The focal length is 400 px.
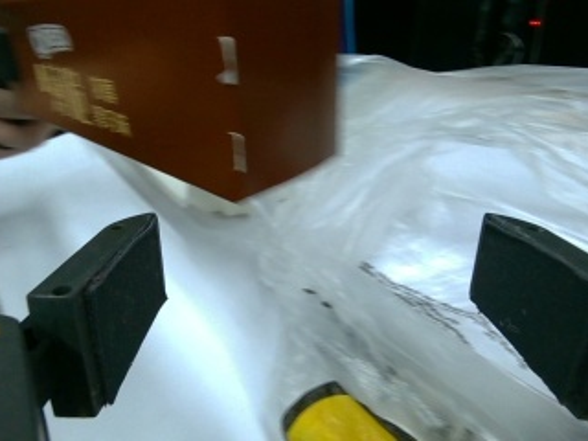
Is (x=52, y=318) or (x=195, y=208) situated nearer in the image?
(x=52, y=318)

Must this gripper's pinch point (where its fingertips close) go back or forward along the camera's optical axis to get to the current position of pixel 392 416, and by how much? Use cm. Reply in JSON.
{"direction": "forward", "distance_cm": 4.2}

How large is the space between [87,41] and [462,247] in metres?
0.252

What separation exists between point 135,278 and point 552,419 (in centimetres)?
14.2

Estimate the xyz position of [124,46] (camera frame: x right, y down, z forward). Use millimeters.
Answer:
(-50, -51, 115)

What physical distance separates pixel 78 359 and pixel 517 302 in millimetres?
87

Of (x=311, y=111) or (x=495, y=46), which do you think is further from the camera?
(x=495, y=46)

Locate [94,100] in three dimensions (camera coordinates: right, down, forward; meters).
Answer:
(-0.072, -0.043, 0.141)

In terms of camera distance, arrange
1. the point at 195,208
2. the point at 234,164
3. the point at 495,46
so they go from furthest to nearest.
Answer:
the point at 495,46, the point at 195,208, the point at 234,164

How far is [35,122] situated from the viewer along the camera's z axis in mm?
283

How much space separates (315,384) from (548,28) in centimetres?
201.4

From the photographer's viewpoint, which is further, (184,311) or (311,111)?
(184,311)

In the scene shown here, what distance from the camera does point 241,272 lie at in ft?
0.948

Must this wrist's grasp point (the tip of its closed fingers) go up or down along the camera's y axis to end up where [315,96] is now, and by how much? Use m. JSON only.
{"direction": "up", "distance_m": 0.041}

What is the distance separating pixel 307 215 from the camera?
26.2 cm

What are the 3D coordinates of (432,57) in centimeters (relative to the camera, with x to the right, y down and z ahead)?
(52.6, -61.8, 152.8)

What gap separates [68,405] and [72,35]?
123 millimetres

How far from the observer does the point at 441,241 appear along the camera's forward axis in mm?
289

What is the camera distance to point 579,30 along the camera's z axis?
1.482 m

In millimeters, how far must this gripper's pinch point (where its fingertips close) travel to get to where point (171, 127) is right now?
53

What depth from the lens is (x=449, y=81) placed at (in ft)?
0.850

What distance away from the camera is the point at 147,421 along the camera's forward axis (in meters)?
0.210

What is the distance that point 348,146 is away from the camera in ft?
0.926

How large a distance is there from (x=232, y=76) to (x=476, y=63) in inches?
72.76

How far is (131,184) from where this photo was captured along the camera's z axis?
401 mm

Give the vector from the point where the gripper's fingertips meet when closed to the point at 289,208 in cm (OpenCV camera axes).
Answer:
(-0.9, -1.4, 14.7)

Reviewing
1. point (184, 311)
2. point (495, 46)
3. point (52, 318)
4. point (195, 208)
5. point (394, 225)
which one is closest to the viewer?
point (52, 318)
